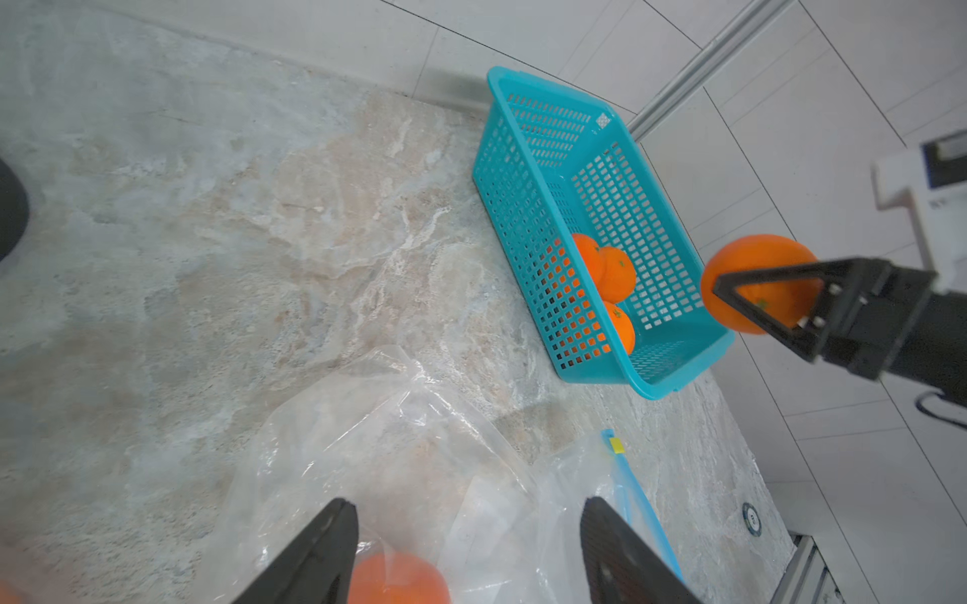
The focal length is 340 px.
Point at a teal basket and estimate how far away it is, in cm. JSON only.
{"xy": [562, 174], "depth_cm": 55.1}
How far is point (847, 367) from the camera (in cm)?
22.9
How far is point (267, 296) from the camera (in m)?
0.26
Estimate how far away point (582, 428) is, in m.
0.37
